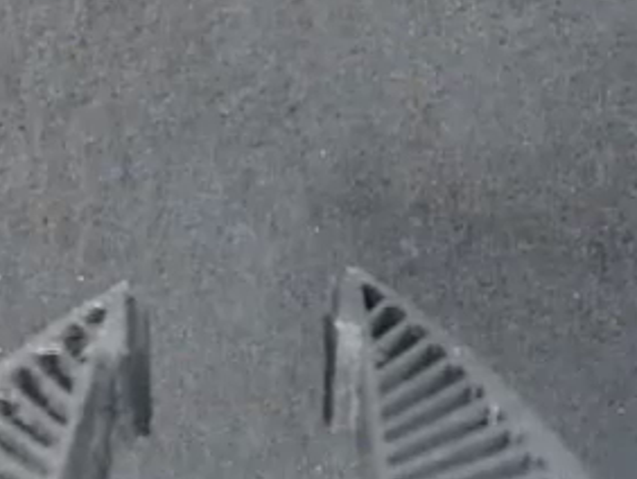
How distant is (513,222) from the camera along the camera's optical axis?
0.19m

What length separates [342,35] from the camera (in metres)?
0.20

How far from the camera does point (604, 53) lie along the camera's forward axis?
19.7 centimetres

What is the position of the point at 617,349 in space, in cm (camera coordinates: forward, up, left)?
(18.8, -1.9, -5.3)

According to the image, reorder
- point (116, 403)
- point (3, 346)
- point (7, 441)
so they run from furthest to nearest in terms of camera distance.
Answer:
point (3, 346) → point (116, 403) → point (7, 441)

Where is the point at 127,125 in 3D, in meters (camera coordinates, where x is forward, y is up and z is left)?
(0.190, 0.022, 0.036)

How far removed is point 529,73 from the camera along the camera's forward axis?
195mm

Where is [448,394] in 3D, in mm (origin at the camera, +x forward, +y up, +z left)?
(104, -15, -13)

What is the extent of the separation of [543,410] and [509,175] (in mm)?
42

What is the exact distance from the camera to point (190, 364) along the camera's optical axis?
18.3cm

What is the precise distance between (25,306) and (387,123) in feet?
0.25

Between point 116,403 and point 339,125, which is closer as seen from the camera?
point 116,403

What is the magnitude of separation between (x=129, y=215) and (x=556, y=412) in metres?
0.08

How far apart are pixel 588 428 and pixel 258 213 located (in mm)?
69

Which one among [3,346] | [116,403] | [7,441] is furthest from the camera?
[3,346]

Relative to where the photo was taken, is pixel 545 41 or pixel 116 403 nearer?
pixel 116 403

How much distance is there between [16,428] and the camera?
0.352ft

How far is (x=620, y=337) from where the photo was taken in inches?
7.41

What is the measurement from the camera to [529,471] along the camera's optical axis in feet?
0.31

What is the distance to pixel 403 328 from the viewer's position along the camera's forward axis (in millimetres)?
112

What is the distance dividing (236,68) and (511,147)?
0.176ft

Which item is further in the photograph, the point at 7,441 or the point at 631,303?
the point at 631,303

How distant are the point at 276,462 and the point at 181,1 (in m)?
0.09
